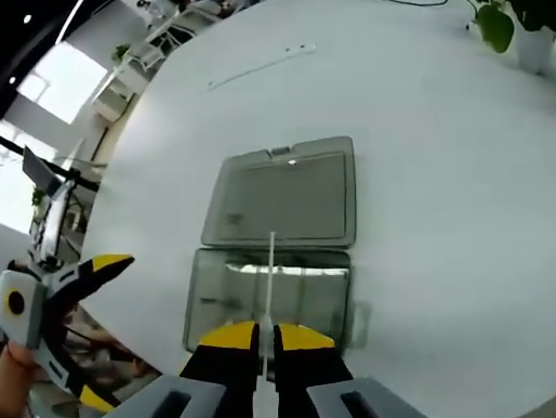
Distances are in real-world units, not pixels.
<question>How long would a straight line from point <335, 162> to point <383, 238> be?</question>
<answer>around 0.086 m</answer>
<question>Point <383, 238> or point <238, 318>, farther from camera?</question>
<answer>point <238, 318></answer>
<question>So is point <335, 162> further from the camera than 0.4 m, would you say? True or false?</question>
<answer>false</answer>
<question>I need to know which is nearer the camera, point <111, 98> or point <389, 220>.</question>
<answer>point <389, 220></answer>
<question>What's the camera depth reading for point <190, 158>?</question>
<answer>around 0.378 m</answer>
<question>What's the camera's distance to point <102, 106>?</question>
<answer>around 3.157 m</answer>
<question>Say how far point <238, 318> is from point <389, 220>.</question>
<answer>around 0.188 m</answer>
